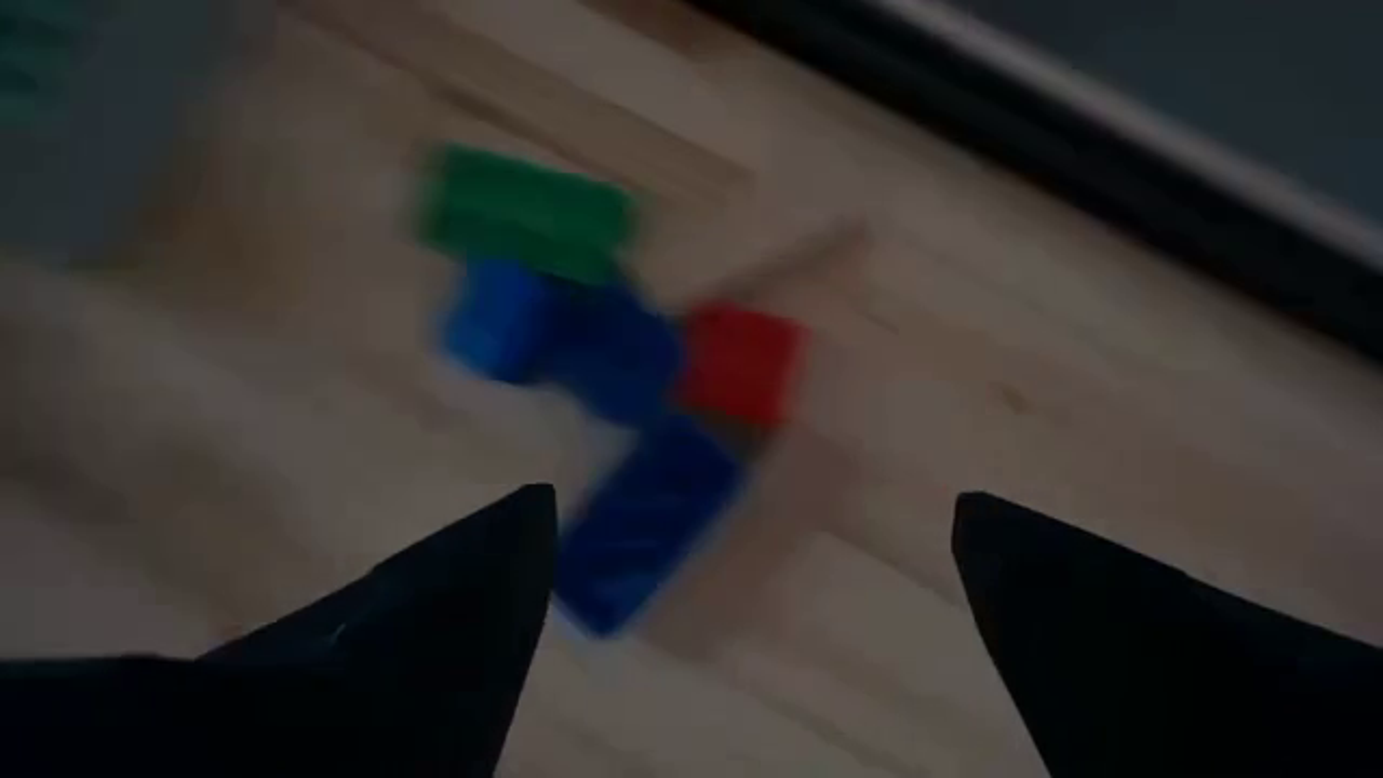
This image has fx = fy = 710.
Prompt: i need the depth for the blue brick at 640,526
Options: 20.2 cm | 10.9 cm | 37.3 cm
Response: 20.2 cm

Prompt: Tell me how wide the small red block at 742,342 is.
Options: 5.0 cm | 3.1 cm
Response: 3.1 cm

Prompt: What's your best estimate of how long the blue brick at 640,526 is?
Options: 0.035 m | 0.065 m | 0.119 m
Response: 0.065 m

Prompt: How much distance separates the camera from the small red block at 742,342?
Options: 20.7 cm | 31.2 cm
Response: 20.7 cm

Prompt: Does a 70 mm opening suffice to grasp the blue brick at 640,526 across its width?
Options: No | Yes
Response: Yes

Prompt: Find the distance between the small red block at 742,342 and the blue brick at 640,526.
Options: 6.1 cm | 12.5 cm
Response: 6.1 cm

